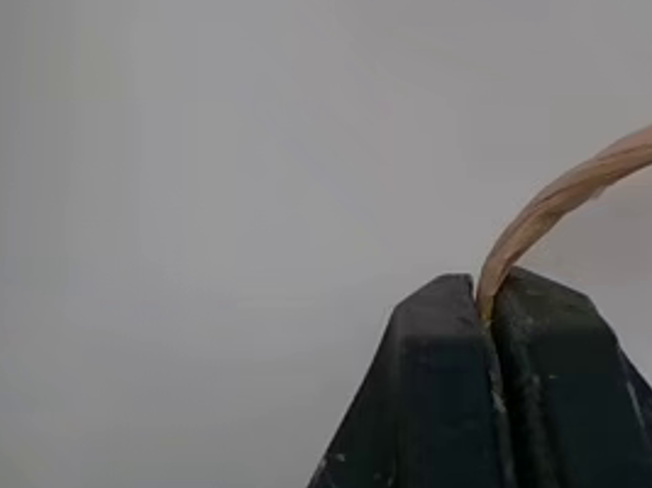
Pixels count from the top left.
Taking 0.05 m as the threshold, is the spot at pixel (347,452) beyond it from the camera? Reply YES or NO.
YES
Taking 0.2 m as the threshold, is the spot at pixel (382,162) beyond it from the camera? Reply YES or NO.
NO
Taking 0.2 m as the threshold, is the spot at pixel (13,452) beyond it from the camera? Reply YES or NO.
NO
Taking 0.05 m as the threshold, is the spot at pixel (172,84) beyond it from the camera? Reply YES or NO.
YES
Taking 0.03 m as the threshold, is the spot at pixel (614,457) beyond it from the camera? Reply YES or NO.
YES
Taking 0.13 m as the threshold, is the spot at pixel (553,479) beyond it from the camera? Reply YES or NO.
NO
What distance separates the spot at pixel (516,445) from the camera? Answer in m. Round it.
0.07 m
